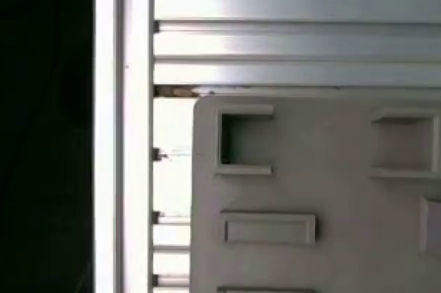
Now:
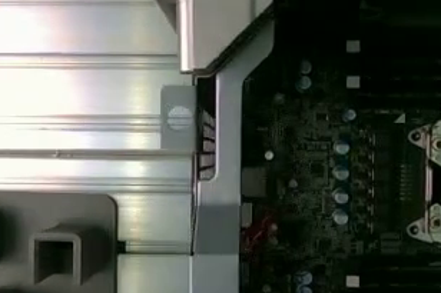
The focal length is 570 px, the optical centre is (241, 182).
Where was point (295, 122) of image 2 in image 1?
out of view
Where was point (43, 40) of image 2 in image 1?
out of view
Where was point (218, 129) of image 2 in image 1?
out of view
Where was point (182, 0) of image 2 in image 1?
out of view
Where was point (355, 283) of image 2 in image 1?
out of view
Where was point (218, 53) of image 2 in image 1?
out of view
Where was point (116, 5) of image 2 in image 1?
out of view
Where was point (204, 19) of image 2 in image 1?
out of view
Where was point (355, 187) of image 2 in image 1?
out of view
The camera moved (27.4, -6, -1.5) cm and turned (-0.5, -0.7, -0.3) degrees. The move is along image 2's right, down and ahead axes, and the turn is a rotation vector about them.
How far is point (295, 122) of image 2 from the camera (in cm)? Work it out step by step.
Match in image 1: out of view, so can't triangulate
Depth: about 33.9 cm
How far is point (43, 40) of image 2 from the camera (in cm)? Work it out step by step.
Match in image 1: out of view, so can't triangulate
Depth: about 35.9 cm
